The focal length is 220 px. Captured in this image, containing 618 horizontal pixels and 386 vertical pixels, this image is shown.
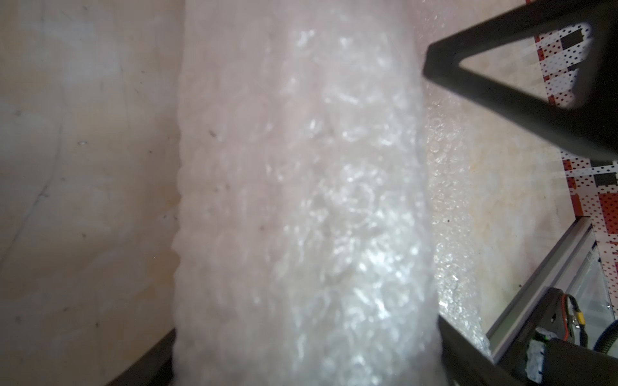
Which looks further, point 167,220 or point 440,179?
point 440,179

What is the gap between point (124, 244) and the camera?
9.2 centimetres

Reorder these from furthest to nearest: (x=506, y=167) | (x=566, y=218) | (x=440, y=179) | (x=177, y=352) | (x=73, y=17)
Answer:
1. (x=566, y=218)
2. (x=506, y=167)
3. (x=440, y=179)
4. (x=73, y=17)
5. (x=177, y=352)

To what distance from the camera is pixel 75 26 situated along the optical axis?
90 mm

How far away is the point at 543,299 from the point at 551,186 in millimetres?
156

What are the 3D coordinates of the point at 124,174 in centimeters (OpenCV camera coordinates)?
(-8.1, -0.7, 9.3)

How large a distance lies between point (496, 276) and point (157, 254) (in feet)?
0.944

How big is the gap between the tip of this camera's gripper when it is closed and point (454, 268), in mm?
156

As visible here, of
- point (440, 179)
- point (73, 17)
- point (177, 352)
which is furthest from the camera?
point (440, 179)

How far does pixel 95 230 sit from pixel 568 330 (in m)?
0.413

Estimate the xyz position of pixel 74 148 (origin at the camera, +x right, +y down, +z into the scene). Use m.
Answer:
(-0.095, -0.016, 0.087)

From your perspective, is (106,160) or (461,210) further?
(461,210)

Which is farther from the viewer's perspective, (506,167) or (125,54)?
(506,167)

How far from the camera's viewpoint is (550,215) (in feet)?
0.987

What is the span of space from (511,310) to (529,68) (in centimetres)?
32.3

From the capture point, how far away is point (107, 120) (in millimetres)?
92

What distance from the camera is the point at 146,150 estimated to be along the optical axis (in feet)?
0.321

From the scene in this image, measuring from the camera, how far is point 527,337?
221 millimetres

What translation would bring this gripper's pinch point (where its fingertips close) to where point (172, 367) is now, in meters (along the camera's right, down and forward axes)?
(-0.043, 0.000, -0.030)

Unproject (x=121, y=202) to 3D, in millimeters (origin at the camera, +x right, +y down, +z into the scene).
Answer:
(-81, 5, 92)

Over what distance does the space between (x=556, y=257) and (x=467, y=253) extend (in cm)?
20.9

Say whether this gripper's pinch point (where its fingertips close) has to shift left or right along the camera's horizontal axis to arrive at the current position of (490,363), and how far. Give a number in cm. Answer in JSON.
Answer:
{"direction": "right", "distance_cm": 5.1}

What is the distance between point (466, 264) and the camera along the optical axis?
0.647 ft

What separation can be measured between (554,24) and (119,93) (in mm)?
182

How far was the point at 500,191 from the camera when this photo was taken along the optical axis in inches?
9.43

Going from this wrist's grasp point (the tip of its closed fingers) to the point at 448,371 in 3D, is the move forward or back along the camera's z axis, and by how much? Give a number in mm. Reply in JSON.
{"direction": "back", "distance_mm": 25}

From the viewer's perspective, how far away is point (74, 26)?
90 mm
